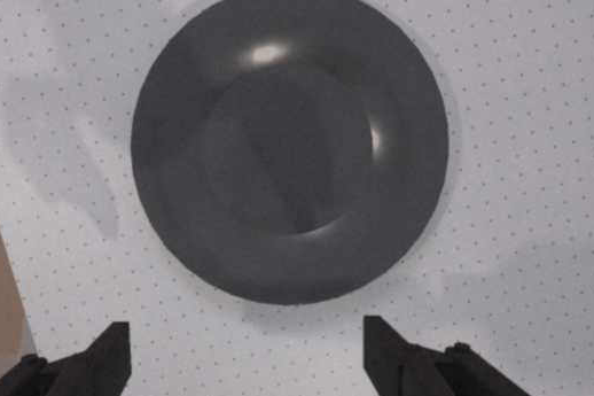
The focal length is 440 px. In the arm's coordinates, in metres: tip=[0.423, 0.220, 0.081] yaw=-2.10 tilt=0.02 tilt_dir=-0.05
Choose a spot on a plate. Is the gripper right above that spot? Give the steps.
Plate: at (289, 145)
Spot straight below the gripper: (247, 293)
Offset right in the image: about 0.023 m
Offset up in the image: about 0.076 m
Image right, in the arm's axes = (cos(yaw), sin(yaw)) = (cos(-2.10), sin(-2.10)) = (-0.505, -0.863)
Image up, in the arm's axes = (-sin(yaw), cos(yaw)) = (0.863, -0.505)
Move = offset right * image right + offset up * image up = 0.023 * (-0.505, -0.863) + 0.076 * (0.863, -0.505) = (0.054, -0.058) m
Target = tip + move = (0.423, 0.220) + (0.054, -0.058) = (0.477, 0.162) m
Distance to move = sqrt(0.054^2 + (-0.058)^2) = 0.079 m
Lined up (within 0.02 m)? 0.079 >= 0.02, so no
